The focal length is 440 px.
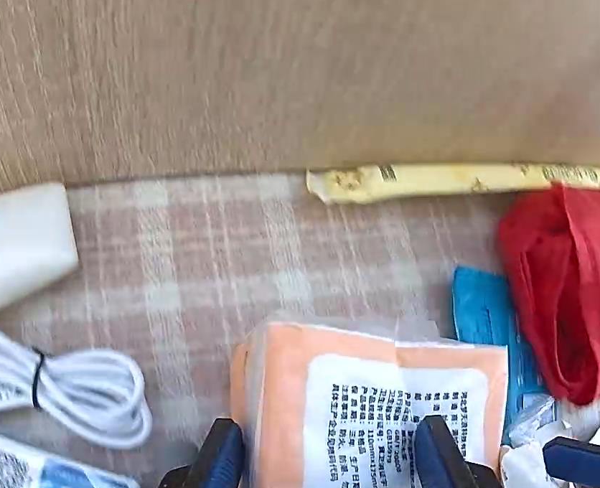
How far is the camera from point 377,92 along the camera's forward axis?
0.16m

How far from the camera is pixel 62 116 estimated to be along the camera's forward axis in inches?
5.31

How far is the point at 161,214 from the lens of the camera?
6.03 inches

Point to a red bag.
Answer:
[588, 287]

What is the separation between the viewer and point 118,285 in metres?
0.14

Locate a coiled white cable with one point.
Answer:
[43, 384]

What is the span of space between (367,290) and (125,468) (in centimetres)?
10.6

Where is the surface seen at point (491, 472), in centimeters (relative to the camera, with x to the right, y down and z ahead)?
(4.3, 5.0, 8.2)

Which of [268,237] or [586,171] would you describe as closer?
[268,237]

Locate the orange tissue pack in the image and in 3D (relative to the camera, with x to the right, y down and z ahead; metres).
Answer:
(366, 474), at (0.018, 0.061, 0.106)

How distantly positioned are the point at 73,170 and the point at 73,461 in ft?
0.35

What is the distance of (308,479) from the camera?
0.339ft

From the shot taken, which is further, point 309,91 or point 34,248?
point 309,91

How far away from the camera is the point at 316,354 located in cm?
11.6

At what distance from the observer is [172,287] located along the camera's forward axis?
0.14 meters

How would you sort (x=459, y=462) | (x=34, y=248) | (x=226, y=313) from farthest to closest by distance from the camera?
(x=226, y=313)
(x=34, y=248)
(x=459, y=462)

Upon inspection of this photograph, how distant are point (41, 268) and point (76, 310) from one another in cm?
1.9

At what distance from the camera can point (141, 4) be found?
109 millimetres

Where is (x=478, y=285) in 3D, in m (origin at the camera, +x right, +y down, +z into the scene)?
(0.074, 0.016, 0.172)

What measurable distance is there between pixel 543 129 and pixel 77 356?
214 mm
